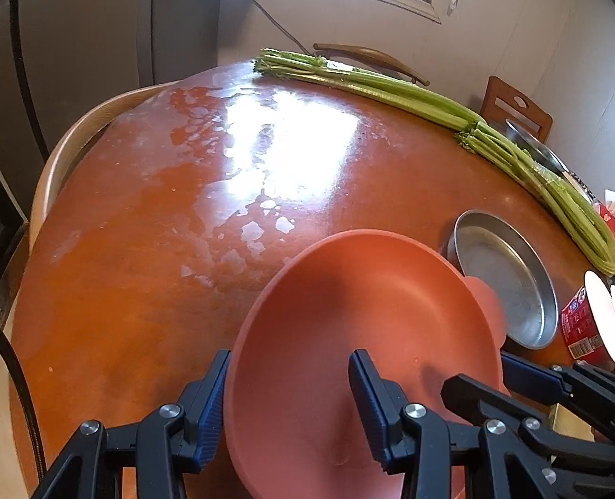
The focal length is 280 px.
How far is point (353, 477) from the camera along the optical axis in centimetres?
9.6

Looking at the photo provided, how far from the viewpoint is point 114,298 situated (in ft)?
0.450

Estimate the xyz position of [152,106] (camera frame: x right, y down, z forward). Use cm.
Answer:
(-19.1, -19.0, 28.9)

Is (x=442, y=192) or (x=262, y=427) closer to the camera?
(x=262, y=427)

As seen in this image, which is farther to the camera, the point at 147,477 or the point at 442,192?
the point at 442,192

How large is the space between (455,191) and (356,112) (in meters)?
0.176

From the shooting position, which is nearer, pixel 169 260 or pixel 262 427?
pixel 262 427

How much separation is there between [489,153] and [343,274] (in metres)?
0.419

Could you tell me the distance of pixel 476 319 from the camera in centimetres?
13.8

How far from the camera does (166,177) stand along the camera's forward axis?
20.8cm

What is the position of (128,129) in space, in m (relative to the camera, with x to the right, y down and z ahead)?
(-0.194, -0.141, 0.249)

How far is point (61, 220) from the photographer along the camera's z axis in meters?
0.161

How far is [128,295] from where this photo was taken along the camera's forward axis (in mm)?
141

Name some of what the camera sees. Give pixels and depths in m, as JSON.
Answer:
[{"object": "round red-brown table", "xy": [149, 275], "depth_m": 0.152}, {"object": "salmon-orange bowl", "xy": [367, 329], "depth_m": 0.145}]

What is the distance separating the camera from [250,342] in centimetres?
10.9

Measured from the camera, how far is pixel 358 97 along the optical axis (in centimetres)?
41.0

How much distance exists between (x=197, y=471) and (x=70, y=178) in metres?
0.267

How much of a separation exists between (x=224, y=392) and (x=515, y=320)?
23.4cm
